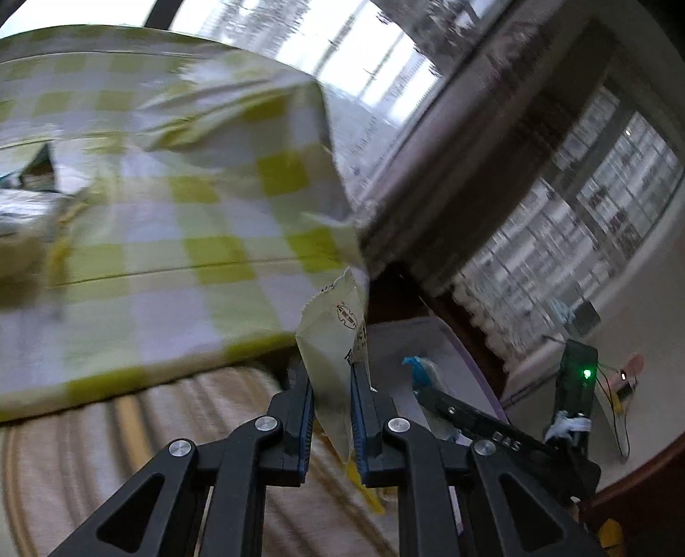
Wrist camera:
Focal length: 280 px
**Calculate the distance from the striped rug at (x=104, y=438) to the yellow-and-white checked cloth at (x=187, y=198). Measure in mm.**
About 241 millimeters

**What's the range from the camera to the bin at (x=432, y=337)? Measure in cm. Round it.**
About 45 centimeters

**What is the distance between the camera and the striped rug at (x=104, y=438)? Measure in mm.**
About 86 millimeters

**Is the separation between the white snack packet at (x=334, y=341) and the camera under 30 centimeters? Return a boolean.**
True

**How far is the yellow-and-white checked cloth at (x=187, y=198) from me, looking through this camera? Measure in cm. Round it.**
About 26 centimeters

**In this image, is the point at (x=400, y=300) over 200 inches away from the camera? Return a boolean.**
False

